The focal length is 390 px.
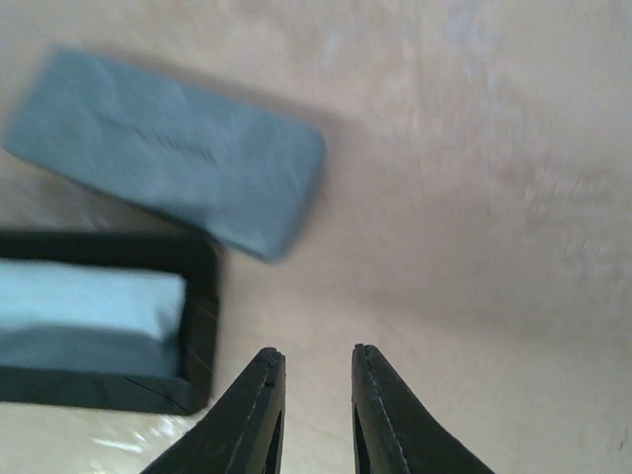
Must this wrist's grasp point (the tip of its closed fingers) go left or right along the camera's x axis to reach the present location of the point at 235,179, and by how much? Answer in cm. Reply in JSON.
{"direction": "left", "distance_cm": 3.8}

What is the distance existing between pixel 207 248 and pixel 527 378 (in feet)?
0.545

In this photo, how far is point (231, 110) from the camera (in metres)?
0.186

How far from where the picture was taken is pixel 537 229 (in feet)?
0.647

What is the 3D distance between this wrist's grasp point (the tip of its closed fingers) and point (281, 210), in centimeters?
9.2

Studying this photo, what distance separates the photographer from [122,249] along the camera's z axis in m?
0.186

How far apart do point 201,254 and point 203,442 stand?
5.64 inches

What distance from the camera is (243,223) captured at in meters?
0.174

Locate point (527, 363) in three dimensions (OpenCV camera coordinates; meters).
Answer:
(0.102, 0.062, 0.185)

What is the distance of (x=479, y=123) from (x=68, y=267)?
0.229m

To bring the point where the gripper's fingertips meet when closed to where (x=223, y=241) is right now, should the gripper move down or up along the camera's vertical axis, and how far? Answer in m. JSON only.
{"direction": "up", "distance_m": 0.030}

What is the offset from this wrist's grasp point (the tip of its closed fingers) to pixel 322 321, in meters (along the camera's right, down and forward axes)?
(0.002, 0.011, 0.101)

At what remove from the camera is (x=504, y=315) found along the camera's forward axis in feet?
0.624

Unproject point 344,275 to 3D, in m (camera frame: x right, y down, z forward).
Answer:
(0.014, 0.021, 0.201)

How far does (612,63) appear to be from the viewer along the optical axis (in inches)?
8.36

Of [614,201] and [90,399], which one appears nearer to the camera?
[90,399]

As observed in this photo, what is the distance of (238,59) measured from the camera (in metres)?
0.232

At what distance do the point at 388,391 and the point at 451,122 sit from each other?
0.591 feet

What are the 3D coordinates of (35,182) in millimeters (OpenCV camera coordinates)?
(-166, -31, 226)

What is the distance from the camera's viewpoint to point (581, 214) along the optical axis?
19.7 centimetres

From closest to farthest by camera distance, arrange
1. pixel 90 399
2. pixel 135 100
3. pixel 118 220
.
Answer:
pixel 90 399
pixel 135 100
pixel 118 220

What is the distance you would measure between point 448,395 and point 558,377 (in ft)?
0.172

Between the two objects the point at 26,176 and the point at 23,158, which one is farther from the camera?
the point at 26,176

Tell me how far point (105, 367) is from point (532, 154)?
0.829ft

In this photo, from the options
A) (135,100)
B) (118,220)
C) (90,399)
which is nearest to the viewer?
(90,399)

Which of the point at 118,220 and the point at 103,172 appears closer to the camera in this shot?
the point at 103,172

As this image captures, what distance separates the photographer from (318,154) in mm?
181
